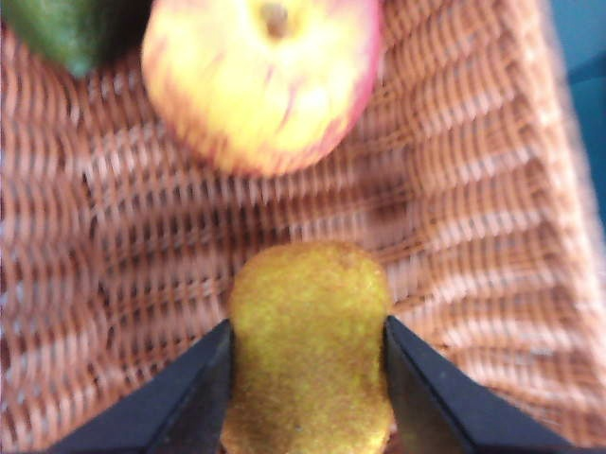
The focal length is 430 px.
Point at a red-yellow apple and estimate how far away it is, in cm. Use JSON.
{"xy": [259, 76], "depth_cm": 11.1}
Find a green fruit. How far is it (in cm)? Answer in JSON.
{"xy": [66, 27], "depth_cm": 13.3}
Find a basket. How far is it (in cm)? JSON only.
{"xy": [474, 237], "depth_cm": 16.0}
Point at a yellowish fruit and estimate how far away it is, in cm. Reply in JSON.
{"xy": [308, 378], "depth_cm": 11.0}
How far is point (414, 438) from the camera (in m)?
0.096
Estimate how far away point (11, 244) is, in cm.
13.4
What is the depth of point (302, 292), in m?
0.113
